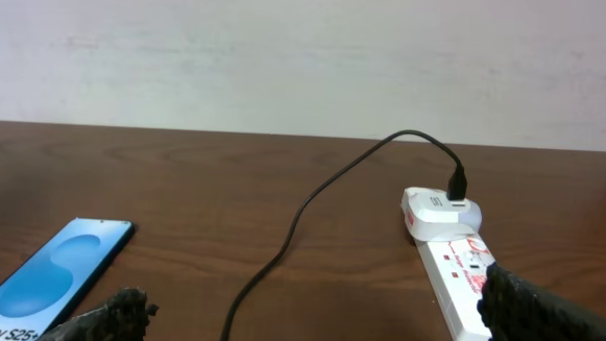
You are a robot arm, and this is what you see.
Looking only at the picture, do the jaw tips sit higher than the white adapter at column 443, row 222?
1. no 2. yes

1

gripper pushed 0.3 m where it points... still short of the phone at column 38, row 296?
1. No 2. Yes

1

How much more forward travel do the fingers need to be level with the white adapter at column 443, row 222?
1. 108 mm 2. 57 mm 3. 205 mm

3

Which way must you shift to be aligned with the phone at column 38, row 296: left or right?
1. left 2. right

1

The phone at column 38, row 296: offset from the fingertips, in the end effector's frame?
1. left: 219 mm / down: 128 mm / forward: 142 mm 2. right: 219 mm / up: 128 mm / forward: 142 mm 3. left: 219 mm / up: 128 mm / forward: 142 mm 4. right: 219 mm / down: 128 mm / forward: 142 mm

1

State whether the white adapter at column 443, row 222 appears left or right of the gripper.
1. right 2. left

1

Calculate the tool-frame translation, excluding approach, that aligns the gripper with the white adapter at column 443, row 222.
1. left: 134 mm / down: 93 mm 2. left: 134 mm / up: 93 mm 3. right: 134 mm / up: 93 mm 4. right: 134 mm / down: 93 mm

4

